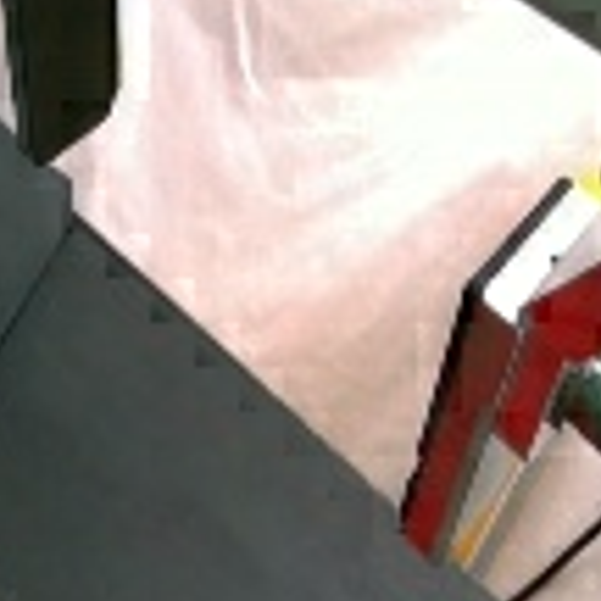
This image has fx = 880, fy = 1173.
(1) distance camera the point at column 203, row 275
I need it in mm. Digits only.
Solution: 685
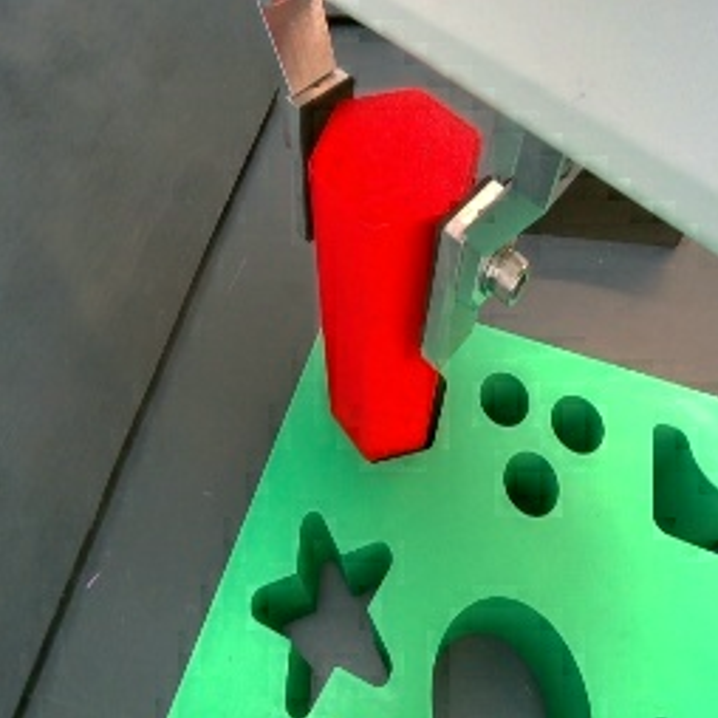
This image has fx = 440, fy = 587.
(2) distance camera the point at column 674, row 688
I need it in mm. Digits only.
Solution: 149
